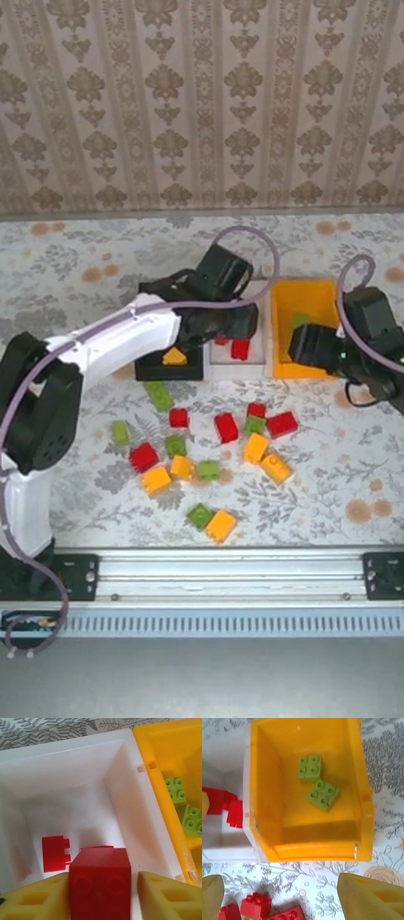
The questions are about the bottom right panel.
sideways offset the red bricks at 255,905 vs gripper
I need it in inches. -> It comes to 1.2 in to the left.
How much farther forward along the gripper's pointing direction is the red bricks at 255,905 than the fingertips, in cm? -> 7.6 cm more.
